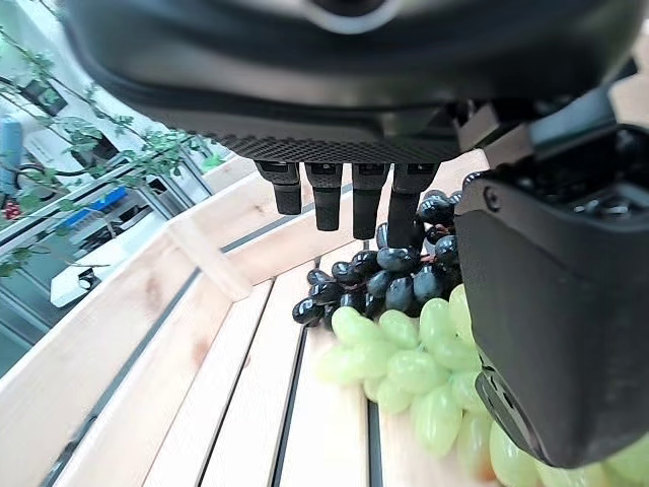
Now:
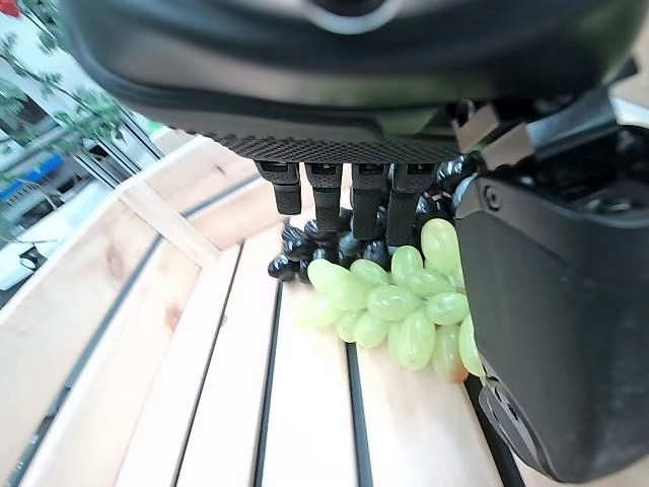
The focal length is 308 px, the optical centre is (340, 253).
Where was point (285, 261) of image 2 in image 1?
[310, 305]
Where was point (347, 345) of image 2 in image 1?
[369, 404]
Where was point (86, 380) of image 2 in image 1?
[111, 411]
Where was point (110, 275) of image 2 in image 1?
[147, 306]
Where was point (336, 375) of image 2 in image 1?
[354, 435]
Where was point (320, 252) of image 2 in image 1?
[347, 297]
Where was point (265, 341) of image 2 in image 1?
[285, 386]
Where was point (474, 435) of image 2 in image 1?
out of view
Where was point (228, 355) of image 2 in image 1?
[248, 397]
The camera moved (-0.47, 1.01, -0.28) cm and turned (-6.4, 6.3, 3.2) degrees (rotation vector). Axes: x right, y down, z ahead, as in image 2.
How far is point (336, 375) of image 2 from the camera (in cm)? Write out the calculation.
In image 1: (354, 435)
Lens distortion: small
Without the rotation = (354, 435) rotated by (6.4, -6.3, -3.2) degrees = (329, 391)
Parallax in y = 391 - 375 = 16 px
Pixels from centre = 391 - 253 = 138 px
Depth = (focal length * move down - pixels from centre * move ahead) / parallax = (308 * 1.01 - 138 * (-0.28)) / 16 = (311.08 - (-38.64)) / 16 = 349.72 / 16 = 21.9 cm
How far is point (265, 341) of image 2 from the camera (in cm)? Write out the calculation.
In image 1: (285, 386)
Lens distortion: small
Without the rotation = (285, 386) rotated by (6.4, -6.3, -3.2) degrees = (259, 353)
Parallax in y = 353 - 341 = 12 px
Pixels from centre = 353 - 253 = 100 px
Depth = (focal length * move down - pixels from centre * move ahead) / parallax = (308 * 1.01 - 100 * (-0.28)) / 12 = (311.08 - (-28)) / 12 = 339.08 / 12 = 28.3 cm
